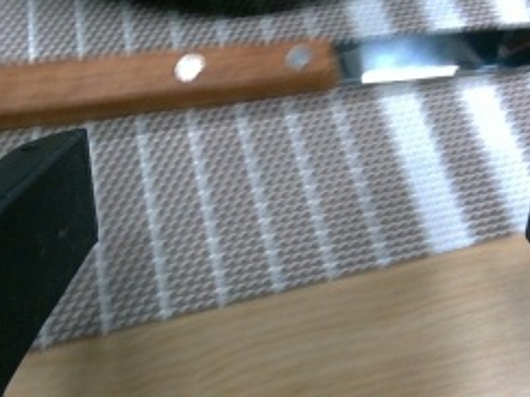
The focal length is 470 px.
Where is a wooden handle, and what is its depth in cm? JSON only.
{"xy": [1, 97], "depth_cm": 10.8}
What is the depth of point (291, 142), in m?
0.121
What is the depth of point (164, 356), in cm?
10.0
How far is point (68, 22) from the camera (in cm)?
13.1
